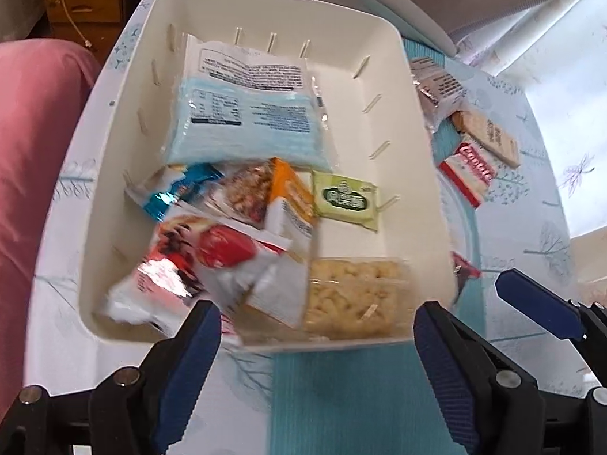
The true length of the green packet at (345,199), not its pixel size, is 6.1 centimeters.
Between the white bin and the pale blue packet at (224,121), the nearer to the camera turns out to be the pale blue packet.
